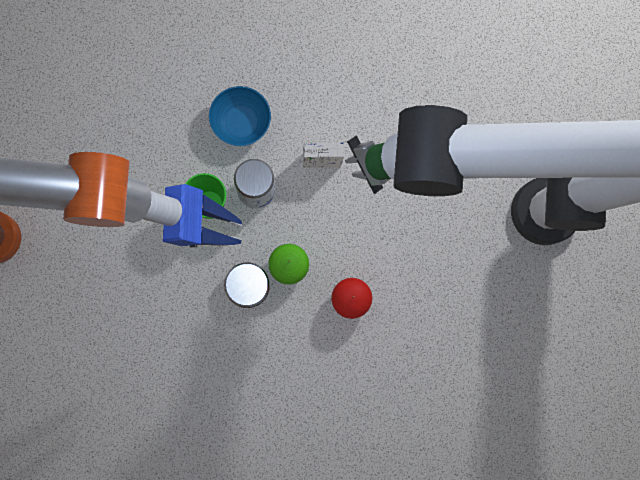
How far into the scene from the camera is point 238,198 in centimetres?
150.1

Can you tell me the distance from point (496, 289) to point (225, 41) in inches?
28.78

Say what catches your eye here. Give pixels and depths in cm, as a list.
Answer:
- box [323,154]: 143.6 cm

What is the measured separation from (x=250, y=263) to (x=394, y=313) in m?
0.294

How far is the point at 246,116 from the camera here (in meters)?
1.521

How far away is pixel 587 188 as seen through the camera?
1.260m

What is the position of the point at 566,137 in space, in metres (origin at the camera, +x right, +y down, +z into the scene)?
(0.332, -0.138, 1.034)

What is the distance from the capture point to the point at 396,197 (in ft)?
4.973

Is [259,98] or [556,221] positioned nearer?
[556,221]

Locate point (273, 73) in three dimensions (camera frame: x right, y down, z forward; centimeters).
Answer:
(-9.3, -33.4, 154.0)

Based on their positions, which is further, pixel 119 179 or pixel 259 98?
pixel 259 98

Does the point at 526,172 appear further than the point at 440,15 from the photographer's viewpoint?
No

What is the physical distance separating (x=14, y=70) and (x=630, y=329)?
1.313 m

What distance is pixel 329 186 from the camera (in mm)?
1513

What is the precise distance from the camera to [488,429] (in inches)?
57.47

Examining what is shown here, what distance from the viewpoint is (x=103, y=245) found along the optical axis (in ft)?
4.843

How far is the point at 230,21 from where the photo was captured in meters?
1.552

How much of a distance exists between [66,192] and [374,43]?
2.690 feet
